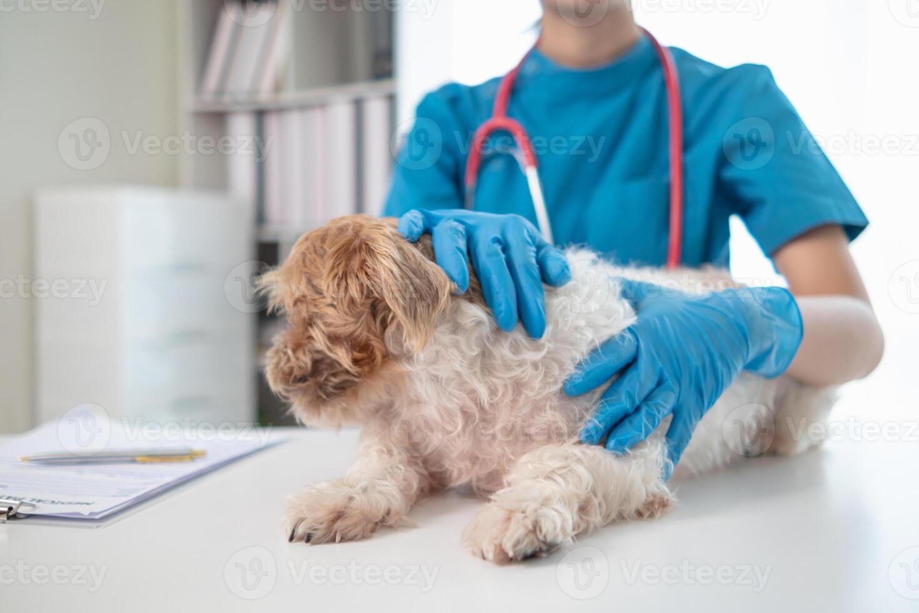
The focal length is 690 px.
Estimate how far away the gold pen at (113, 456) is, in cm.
105.2
